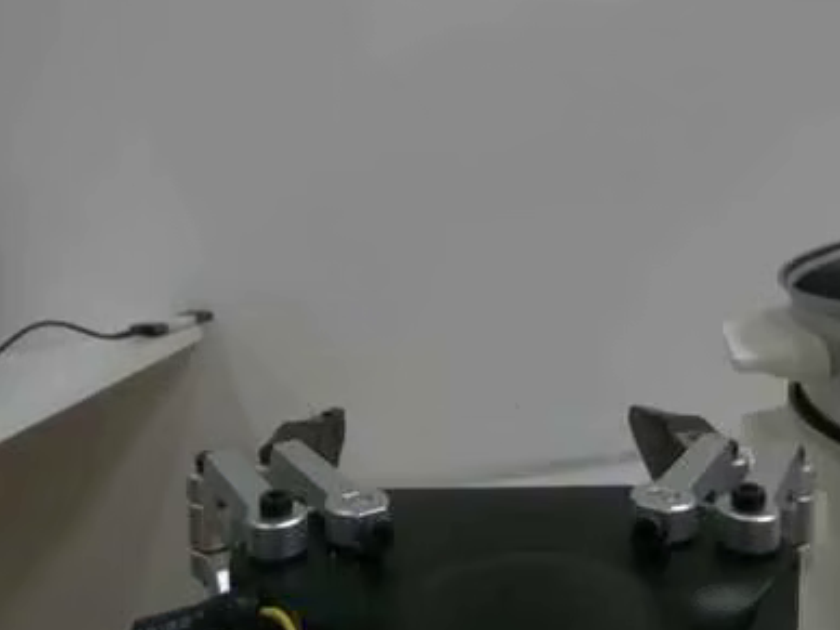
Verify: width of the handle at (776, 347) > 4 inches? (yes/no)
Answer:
No
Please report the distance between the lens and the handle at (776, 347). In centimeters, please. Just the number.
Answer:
36.9
